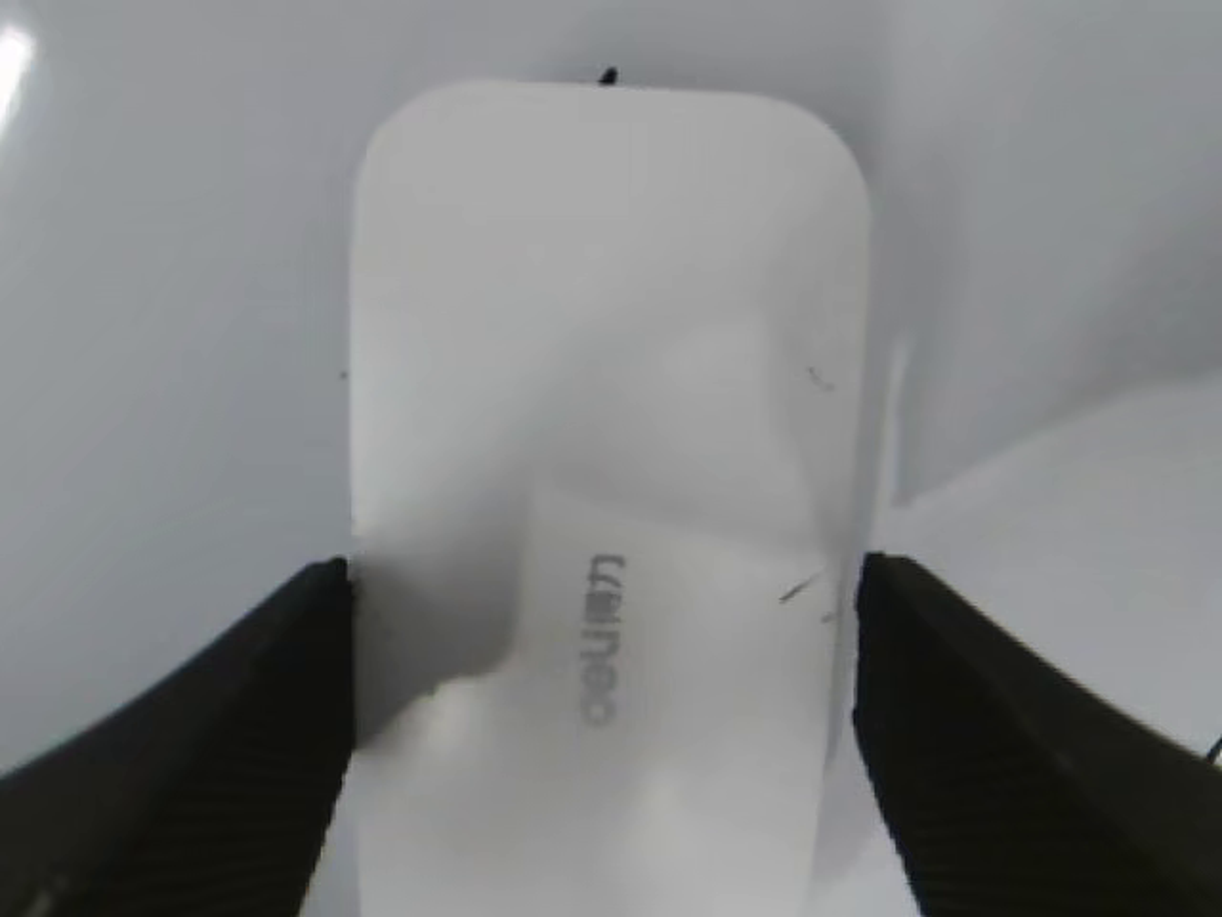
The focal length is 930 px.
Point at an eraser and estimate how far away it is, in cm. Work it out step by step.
Pixel: (602, 383)
Opposite edges: (352, 498), (846, 502)
Apparent span = √((846 - 352)² + (502 - 498)²) = 494 px
Actual span ≈ 6.0 cm
Depth = focal length · actual span / apparent span = 930 · 6.0 / 494 = 11.3 cm
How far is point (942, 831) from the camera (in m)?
0.097
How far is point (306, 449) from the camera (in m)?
0.144
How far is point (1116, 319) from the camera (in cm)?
14.2
